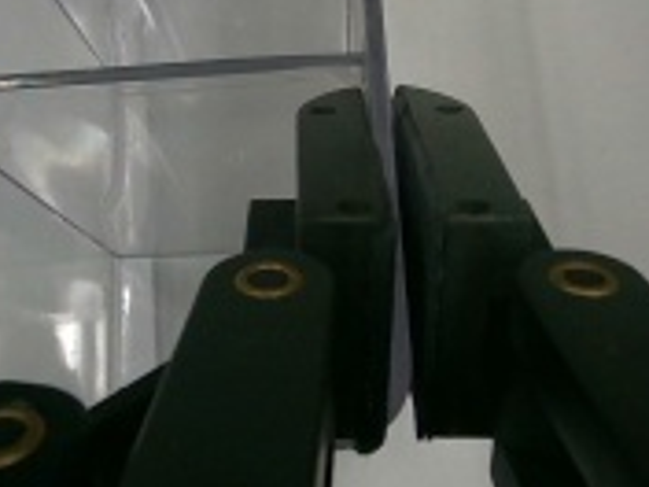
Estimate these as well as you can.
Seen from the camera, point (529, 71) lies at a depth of 21 cm.
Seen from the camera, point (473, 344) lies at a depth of 8 cm.
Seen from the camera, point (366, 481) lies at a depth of 19 cm.
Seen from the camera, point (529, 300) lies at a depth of 7 cm.
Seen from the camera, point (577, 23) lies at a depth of 21 cm.
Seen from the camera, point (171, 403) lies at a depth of 6 cm.
